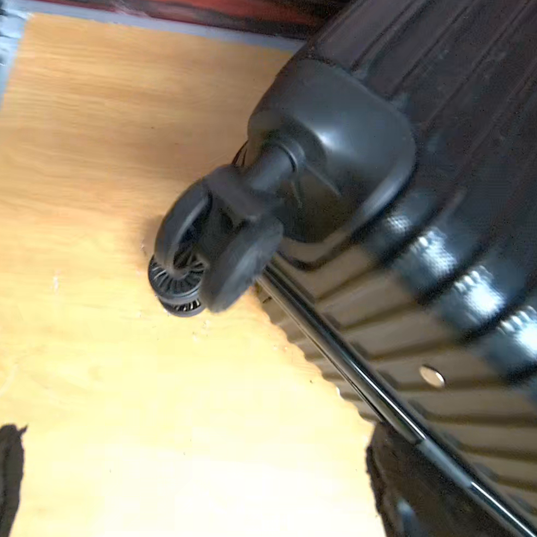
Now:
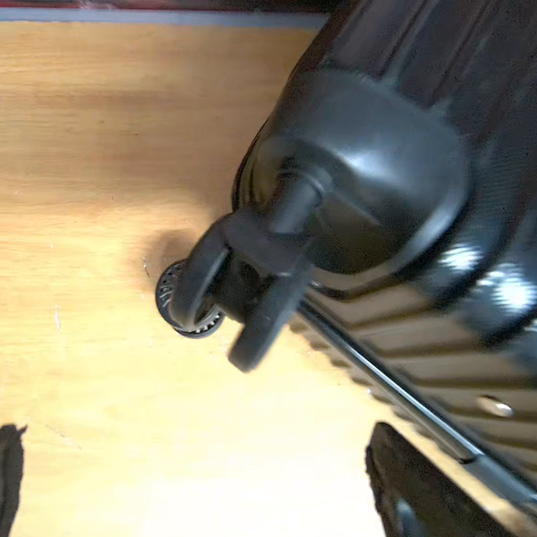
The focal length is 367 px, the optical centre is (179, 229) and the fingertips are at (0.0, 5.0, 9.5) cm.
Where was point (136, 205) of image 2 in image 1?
[142, 190]
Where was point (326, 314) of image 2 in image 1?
[296, 288]
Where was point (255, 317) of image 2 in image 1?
[224, 254]
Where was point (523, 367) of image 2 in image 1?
[447, 326]
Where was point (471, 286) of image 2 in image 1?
[407, 246]
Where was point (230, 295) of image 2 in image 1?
[209, 247]
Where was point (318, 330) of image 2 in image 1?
[289, 305]
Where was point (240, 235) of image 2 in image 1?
[220, 185]
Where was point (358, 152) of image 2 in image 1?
[327, 128]
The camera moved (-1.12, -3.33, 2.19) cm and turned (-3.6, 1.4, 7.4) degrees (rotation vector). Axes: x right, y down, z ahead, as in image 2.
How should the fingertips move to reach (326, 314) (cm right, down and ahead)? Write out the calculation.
Match in image 1: (296, 288)
Lens distortion: small
Corrected for the turn = (296, 288) rotated by (3.6, -1.4, -7.4) degrees = (290, 250)
Shift in y = 250 - 314 = -64 px
Pixels from centre = 250 - 229 = 21 px
Depth = (focal length * move down - pixels from centre * move ahead) / shift = (367 * (-3.33) - 21 * 2.19) / (-64) = (-1222.11 - 45.99) / (-64) = -1268.1 / (-64) = 19.8 cm
Right of the camera ~ 7.9 cm
Down from the camera ~ 4.3 cm
From the fingertips = (right, down, depth) - fingertips = (7.9, 4.3, 19.8) - (0.0, 5.0, 9.5) = (7.9, -0.7, 10.3) cm
If I closed now, would that point be between the fingertips? no
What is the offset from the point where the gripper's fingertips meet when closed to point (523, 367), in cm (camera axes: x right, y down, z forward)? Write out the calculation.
Match in image 1: (447, 326)
Lens distortion: small
Corrected for the turn = (447, 326) rotated by (3.6, -1.4, -7.4) degrees = (439, 267)
Shift in y = 267 - 367 = -100 px
Pixels from centre = 267 - 229 = 38 px
Depth = (focal length * move down - pixels from centre * move ahead) / shift = (367 * (-3.33) - 38 * 2.19) / (-100) = (-1222.11 - 83.22) / (-100) = -1305.33 / (-100) = 13.1 cm
Right of the camera ~ 12.3 cm
Down from the camera ~ 4.6 cm
From the fingertips = (right, down, depth) - fingertips = (12.3, 4.6, 13.1) - (0.0, 5.0, 9.5) = (12.3, -0.4, 3.6) cm
If I closed now, would that point be between the fingertips? no
